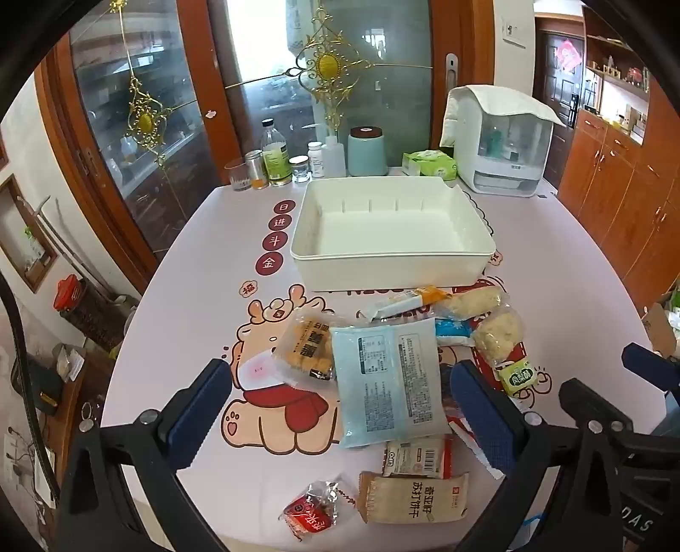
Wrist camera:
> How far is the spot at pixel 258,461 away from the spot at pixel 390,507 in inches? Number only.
6.6
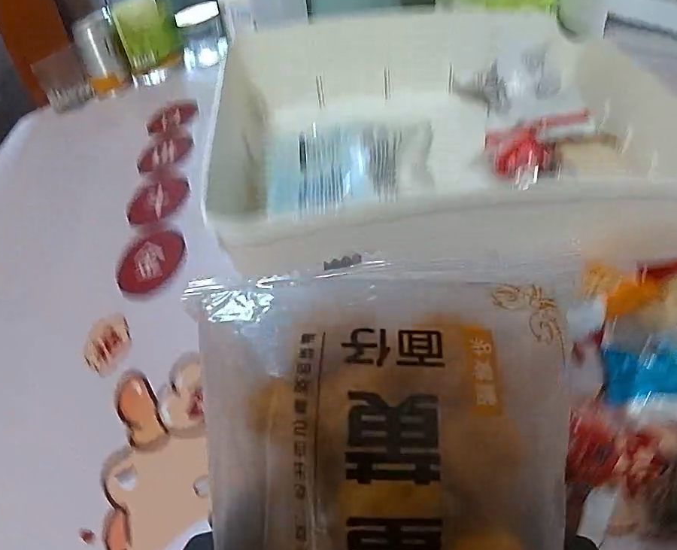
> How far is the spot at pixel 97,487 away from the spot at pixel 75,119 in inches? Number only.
18.6
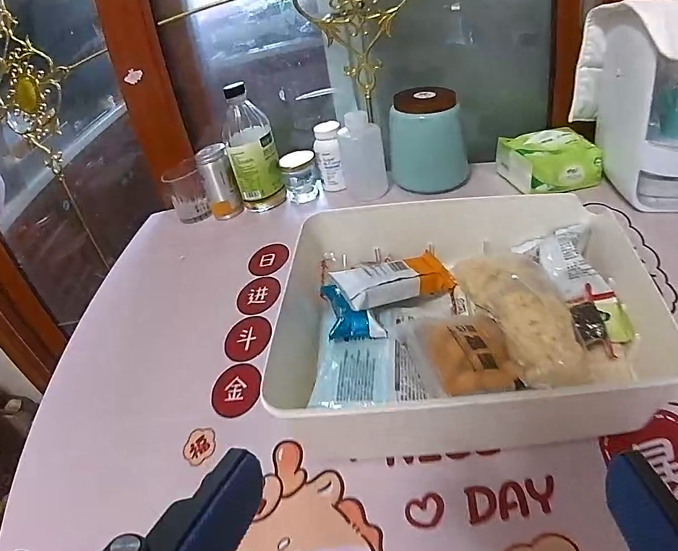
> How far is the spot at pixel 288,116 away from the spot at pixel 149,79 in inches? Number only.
9.6
